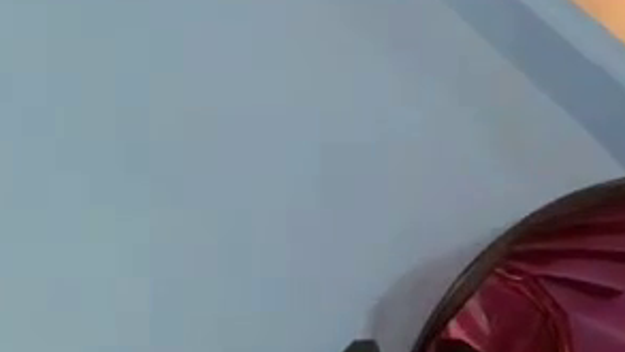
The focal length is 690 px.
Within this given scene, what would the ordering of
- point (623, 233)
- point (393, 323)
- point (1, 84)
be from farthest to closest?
point (1, 84) > point (393, 323) > point (623, 233)

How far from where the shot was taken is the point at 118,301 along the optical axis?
262 mm

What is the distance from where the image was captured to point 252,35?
0.271 metres

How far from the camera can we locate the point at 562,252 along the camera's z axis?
11.1 cm

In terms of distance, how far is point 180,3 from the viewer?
0.929 feet

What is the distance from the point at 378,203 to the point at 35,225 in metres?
0.139

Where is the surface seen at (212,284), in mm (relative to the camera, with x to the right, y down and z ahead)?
(-36, 40, 252)

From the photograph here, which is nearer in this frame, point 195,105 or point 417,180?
point 417,180

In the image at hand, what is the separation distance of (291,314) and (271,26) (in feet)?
0.356

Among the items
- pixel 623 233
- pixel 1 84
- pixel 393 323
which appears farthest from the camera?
pixel 1 84

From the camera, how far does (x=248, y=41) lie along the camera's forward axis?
0.888 ft

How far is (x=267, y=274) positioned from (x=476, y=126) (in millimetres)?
90

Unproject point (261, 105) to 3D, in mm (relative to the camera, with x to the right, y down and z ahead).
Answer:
(-18, -25, 263)

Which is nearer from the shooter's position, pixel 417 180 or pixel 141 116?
pixel 417 180

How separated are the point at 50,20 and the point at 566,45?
0.675 ft

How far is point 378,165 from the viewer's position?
0.244 m

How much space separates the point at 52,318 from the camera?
268 millimetres

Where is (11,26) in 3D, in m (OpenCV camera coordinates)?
(-0.126, -0.062, 0.305)

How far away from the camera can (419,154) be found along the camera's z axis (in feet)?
0.790

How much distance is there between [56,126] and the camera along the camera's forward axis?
0.942 feet

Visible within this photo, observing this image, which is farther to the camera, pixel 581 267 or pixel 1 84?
pixel 1 84

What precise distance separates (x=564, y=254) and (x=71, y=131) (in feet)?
0.734

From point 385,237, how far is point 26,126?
0.157 meters
